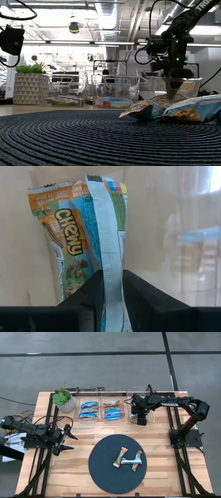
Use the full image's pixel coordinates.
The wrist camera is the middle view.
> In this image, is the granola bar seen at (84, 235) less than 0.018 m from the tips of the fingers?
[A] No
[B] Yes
A
